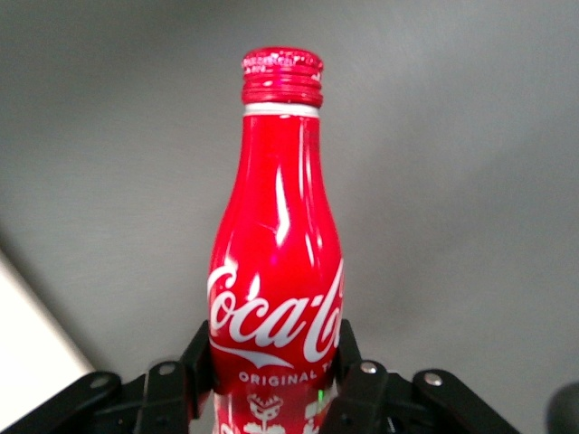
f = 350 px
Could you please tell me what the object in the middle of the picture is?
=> A red Coca-Cola bottle
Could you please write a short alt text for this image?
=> A red Coca-Cola bottle is held between black gripper fingers against a grey backdrop.
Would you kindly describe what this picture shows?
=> A red Coca-Cola bottle with a red cap stands between two black gripper fingers in front of a plain grey background.
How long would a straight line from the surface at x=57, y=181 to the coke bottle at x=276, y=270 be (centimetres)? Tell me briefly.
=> The distance from the surface at x=57, y=181 to the coke bottle at x=276, y=270 is 23 cm.
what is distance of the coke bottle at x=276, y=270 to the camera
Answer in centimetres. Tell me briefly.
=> The coke bottle at x=276, y=270 sits 11 cm from the camera.
